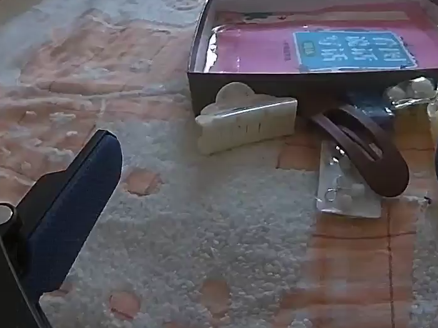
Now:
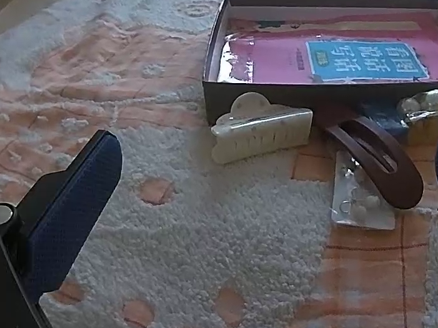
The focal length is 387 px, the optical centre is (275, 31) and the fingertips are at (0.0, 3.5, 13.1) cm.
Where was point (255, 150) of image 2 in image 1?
[240, 140]
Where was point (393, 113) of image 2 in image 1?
[378, 101]
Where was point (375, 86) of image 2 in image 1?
[362, 75]
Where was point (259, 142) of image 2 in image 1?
[244, 132]
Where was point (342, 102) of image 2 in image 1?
[328, 91]
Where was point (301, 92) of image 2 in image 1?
[287, 81]
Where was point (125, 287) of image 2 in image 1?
[113, 278]
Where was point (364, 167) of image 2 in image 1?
[349, 155]
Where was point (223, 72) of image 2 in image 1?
[210, 64]
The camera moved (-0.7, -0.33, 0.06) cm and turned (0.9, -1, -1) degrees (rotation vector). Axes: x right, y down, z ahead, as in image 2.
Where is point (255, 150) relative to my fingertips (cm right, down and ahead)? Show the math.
In image 1: (240, 140)
Lens distortion: small
With the camera's turn undone = (240, 140) rotated by (-0.9, 1, 1) degrees = (245, 146)
Shift in x = 245 - 255 = -10 px
Pixels from centre = 245 - 275 = -30 px
Depth = (focal length × move right - pixels from centre × move ahead) / shift = (387 × (-0.7) - (-30) × 0.06) / (-10) = (-270.9 - (-1.8)) / (-10) = -269.1 / (-10) = 26.9 cm
Right of the camera ≈ -1.4 cm
Down from the camera ≈ 8.6 cm
Offset = (right, down, depth) - fingertips = (-1.4, 8.6, 26.9) - (0.0, 3.5, 13.1) = (-1.4, 5.1, 13.8) cm
Between the fingers? no
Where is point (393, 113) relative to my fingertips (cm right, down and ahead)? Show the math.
In image 1: (378, 101)
Lens distortion: small
With the camera's turn undone = (378, 101) rotated by (-0.9, 1, 1) degrees = (384, 110)
Shift in x = 384 - 393 = -9 px, too small to triangulate
Depth ≈ 28.4 cm
Right of the camera ≈ 9.1 cm
Down from the camera ≈ 6.3 cm
Offset = (right, down, depth) - fingertips = (9.1, 6.3, 28.4) - (0.0, 3.5, 13.1) = (9.1, 2.8, 15.3) cm
Between the fingers? no
